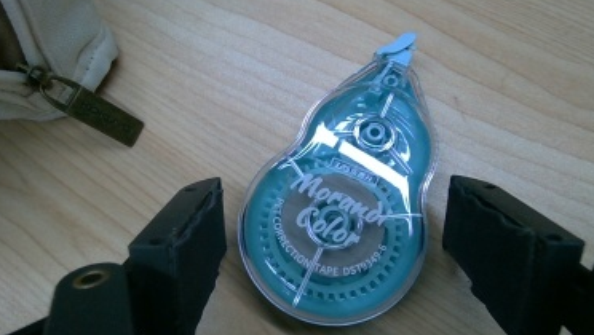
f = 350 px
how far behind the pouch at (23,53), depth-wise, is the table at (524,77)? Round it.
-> 0.03 metres
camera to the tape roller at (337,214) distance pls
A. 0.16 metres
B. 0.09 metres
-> B
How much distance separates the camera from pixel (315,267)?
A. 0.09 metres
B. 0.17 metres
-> A
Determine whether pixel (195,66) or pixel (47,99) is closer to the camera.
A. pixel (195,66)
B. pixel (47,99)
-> B
